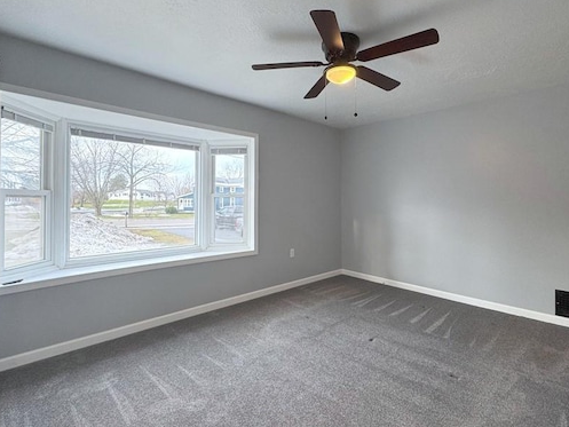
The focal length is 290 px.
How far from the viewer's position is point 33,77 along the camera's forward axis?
91.1 inches

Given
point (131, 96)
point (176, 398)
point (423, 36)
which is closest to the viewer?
point (423, 36)

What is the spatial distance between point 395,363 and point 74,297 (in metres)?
2.73

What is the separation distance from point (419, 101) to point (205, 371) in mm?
3585

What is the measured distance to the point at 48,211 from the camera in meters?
2.83

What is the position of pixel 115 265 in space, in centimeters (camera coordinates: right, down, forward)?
(-169, 50, 302)

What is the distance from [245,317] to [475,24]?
3.27 metres

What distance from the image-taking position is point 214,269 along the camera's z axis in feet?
11.6

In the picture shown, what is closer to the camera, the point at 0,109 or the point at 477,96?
the point at 0,109

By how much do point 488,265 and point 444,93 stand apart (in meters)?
2.10

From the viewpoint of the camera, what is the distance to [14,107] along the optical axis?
8.05ft

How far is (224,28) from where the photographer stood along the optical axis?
80.0 inches

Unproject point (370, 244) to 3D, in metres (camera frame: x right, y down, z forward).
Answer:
(1.37, 0.47, 4.67)

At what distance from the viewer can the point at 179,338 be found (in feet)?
9.23

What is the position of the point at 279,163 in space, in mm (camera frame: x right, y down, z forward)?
(-57, -724, 4120)

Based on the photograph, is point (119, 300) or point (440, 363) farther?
point (119, 300)

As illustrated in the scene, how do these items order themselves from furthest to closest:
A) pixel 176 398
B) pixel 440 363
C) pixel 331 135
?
pixel 331 135 → pixel 440 363 → pixel 176 398

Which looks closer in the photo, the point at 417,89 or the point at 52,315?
the point at 52,315

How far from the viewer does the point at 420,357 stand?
245cm

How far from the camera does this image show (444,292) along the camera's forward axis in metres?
3.89

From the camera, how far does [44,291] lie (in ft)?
8.09

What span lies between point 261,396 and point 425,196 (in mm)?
3254

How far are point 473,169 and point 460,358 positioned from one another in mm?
2269
